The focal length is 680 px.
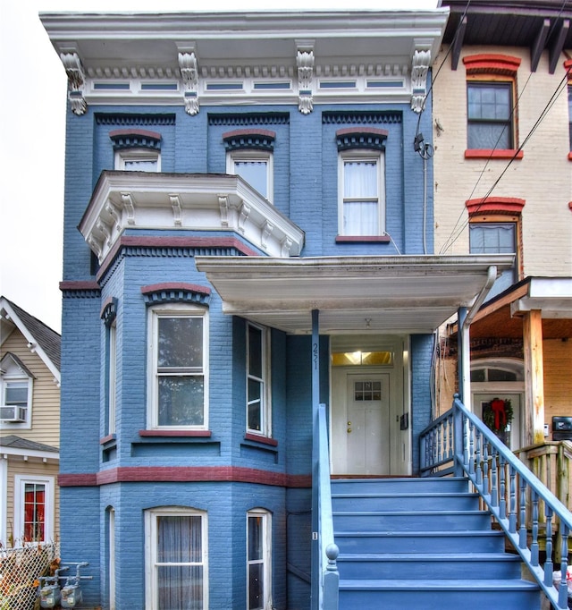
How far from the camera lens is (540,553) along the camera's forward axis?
320 inches

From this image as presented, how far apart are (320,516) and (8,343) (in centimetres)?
1349

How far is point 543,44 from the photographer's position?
11922 mm

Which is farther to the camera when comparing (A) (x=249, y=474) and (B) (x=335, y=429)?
(B) (x=335, y=429)

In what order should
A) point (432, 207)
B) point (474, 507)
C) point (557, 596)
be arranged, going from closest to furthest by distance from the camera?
point (557, 596)
point (474, 507)
point (432, 207)

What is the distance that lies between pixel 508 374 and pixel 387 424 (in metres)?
2.38

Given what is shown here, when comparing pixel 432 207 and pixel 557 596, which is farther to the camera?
pixel 432 207

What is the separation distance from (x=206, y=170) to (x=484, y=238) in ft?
16.3

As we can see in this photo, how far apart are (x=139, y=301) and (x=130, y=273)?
1.44 ft

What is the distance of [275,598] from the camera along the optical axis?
9.92 m

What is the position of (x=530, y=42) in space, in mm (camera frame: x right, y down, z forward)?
(4379, -4699, 12141)

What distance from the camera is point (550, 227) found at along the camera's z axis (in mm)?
11766

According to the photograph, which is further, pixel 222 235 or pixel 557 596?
pixel 222 235

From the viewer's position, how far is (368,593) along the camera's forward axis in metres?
6.22

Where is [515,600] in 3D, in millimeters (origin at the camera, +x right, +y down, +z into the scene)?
(2105, 2712, 6223)

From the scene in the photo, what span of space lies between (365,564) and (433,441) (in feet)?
10.7

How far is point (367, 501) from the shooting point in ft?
25.5

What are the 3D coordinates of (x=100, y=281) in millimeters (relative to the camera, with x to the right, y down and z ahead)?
(-2978, -380, 10883)

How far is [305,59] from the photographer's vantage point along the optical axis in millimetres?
11289

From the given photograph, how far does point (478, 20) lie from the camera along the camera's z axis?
1174 centimetres

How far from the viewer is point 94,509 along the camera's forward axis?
1059 centimetres

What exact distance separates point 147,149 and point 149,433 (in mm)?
5156

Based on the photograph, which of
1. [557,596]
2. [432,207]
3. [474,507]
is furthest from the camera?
[432,207]
